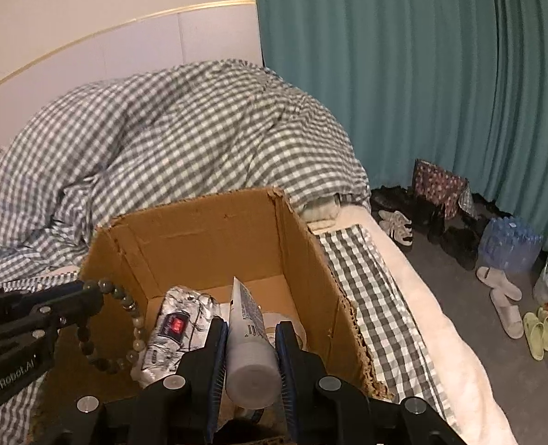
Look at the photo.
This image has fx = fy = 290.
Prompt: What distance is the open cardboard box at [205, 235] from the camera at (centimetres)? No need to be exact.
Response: 34 centimetres

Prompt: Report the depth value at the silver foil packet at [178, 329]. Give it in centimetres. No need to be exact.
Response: 25 centimetres

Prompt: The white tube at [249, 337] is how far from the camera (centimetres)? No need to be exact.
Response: 10 centimetres

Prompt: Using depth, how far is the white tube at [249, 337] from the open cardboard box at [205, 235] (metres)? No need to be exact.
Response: 0.25 metres

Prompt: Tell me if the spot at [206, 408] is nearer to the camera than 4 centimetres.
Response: no

